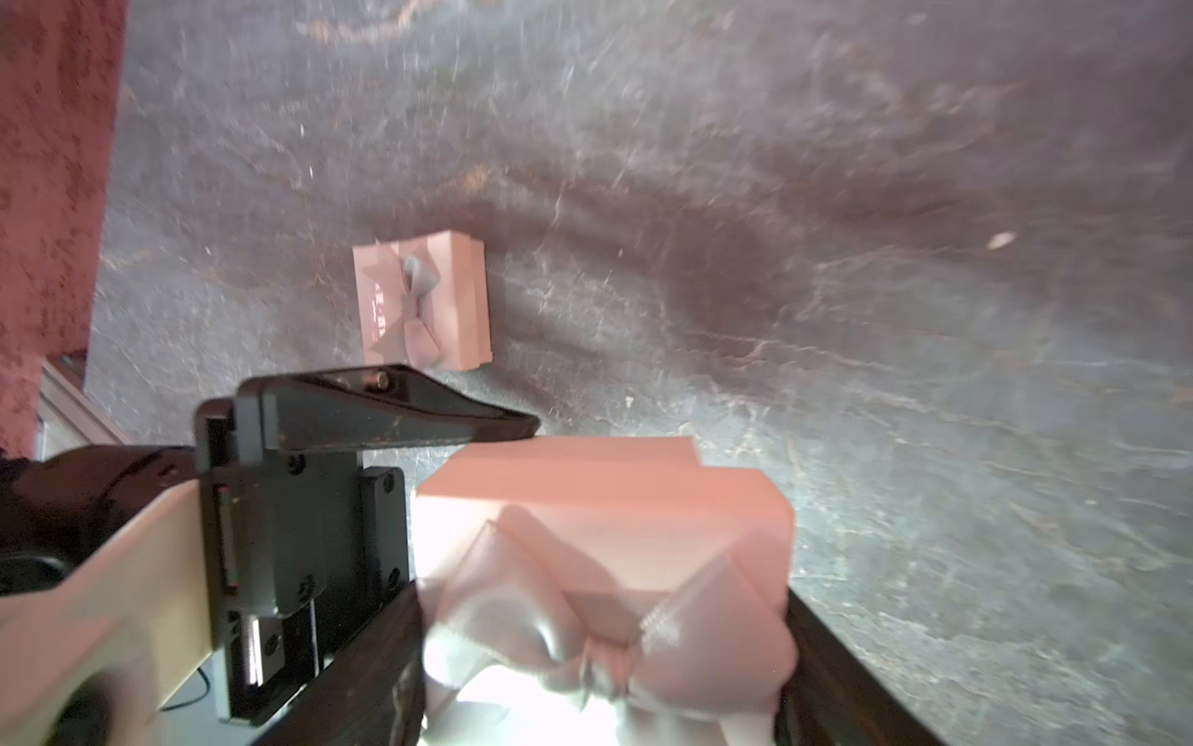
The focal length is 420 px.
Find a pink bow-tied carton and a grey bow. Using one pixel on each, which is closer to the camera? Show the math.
Pink bow-tied carton: pixel (586, 547), depth ≈ 7.6 cm
Grey bow: pixel (407, 278), depth ≈ 23.9 cm
Compare the depths: 7.6 < 23.9
Closer: pink bow-tied carton
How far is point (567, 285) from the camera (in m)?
0.251
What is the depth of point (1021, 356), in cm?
18.3
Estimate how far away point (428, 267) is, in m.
0.237
